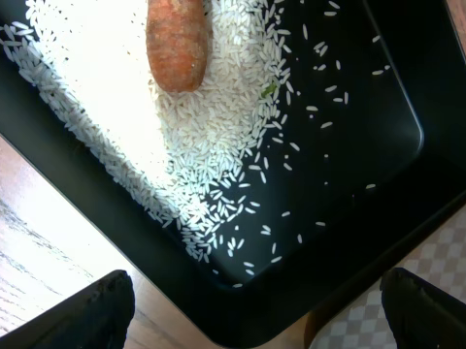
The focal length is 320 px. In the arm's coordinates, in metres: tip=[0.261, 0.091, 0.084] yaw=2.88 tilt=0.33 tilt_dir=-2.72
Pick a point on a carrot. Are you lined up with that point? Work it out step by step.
Carrot: at (177, 34)
Where the gripper would land: (213, 193)
Offset right in the image: about -0.017 m
Offset up in the image: about 0.080 m
Image right, in the arm's axes = (cos(yaw), sin(yaw)) = (cos(2.88), sin(2.88)) = (-0.966, 0.259)
Image up, in the arm's axes = (-sin(yaw), cos(yaw)) = (-0.259, -0.966)
Move = offset right * image right + offset up * image up = -0.017 * (-0.966, 0.259) + 0.080 * (-0.259, -0.966) = (-0.004, -0.082) m
Target = tip + move = (0.261, 0.091) + (-0.004, -0.082) = (0.257, 0.009) m
Distance to move = sqrt((-0.004)^2 + (-0.082)^2) = 0.082 m
Lined up (within 0.02 m)? 0.082 >= 0.02, so no
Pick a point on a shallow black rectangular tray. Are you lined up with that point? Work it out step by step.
Shallow black rectangular tray: at (420, 141)
Where the gripper would land: (213, 193)
Offset right in the image: about 0.136 m
Offset up in the image: about 0.028 m
Image right, in the arm's axes = (cos(yaw), sin(yaw)) = (cos(2.88), sin(2.88)) = (-0.966, 0.259)
Image up, in the arm's axes = (-sin(yaw), cos(yaw)) = (-0.259, -0.966)
Move = offset right * image right + offset up * image up = 0.136 * (-0.966, 0.259) + 0.028 * (-0.259, -0.966) = (-0.139, 0.008) m
Target = tip + move = (0.261, 0.091) + (-0.139, 0.008) = (0.122, 0.099) m
Distance to move = sqrt((-0.139)^2 + 0.008^2) = 0.139 m
Lined up (within 0.02 m)? 0.139 >= 0.02, so no
